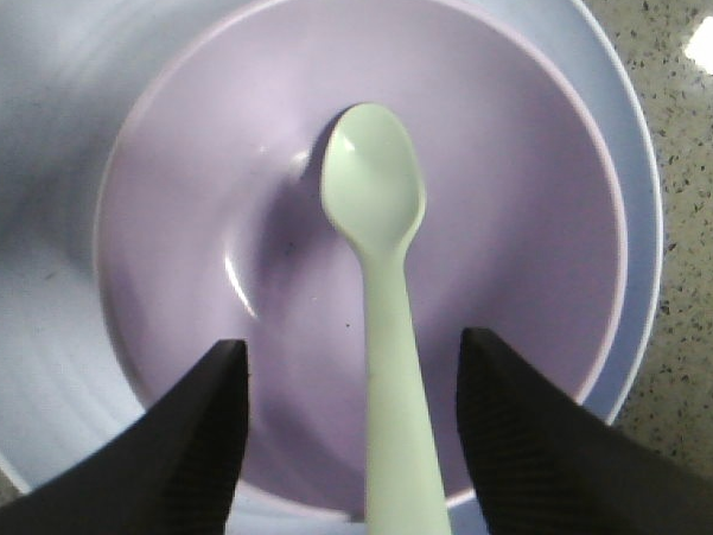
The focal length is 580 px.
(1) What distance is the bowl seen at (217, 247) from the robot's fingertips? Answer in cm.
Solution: The distance from the fingertips to the bowl seen at (217, 247) is 7.1 cm.
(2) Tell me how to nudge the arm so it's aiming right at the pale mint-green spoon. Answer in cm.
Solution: Aiming the tool tip at the pale mint-green spoon without moving forward requires 0.8 cm to the right and 1.5 cm up.
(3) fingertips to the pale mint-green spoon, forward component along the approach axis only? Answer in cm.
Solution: Only counting the approach direction, the pale mint-green spoon is forward of the fingertip plane by 7.6 cm.
